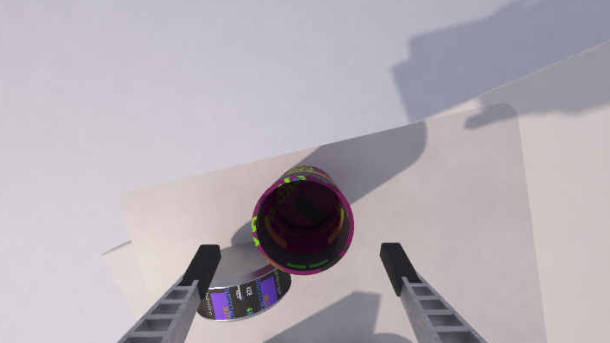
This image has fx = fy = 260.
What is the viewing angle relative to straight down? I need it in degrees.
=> 5 degrees
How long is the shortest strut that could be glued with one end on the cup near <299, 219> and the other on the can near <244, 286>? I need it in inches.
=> 0.5 inches
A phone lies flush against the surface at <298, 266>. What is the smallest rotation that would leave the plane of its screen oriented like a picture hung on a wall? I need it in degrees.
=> 1 degree
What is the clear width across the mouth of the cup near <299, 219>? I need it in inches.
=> 2.4 inches
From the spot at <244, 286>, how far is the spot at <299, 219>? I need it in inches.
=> 3.7 inches
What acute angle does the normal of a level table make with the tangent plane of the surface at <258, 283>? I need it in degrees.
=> 56 degrees
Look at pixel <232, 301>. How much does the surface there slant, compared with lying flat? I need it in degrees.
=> 5 degrees
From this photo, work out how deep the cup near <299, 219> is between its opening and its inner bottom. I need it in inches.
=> 3.9 inches
